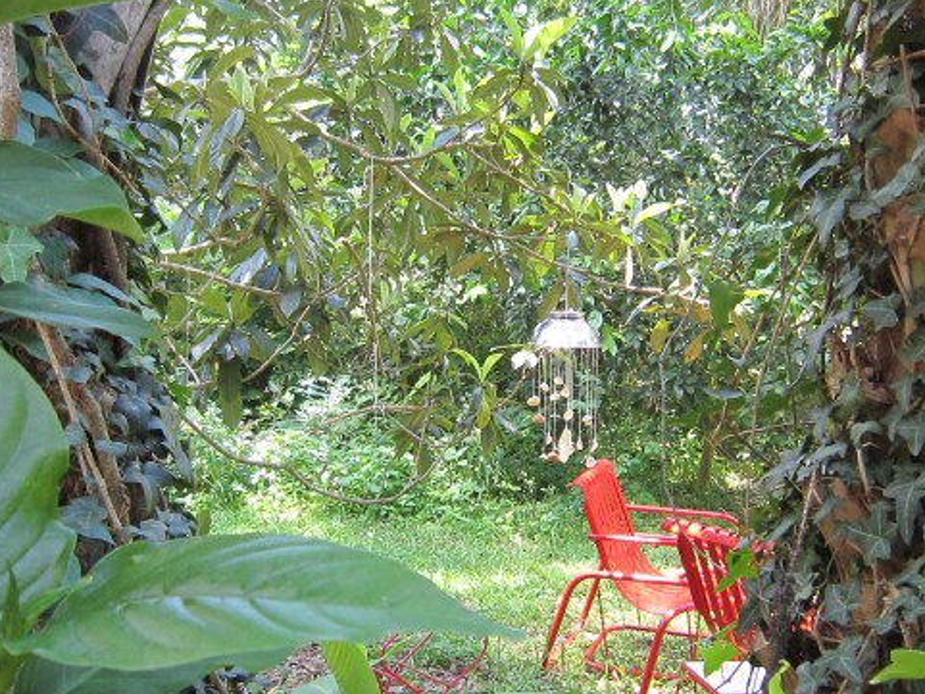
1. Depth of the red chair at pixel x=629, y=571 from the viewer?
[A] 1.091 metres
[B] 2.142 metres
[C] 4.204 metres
C
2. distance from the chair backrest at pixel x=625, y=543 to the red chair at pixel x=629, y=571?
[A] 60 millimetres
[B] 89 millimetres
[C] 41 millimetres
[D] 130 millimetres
D
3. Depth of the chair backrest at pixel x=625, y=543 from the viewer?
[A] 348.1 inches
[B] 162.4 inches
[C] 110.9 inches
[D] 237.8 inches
B
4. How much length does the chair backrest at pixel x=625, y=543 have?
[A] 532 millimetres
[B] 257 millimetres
A
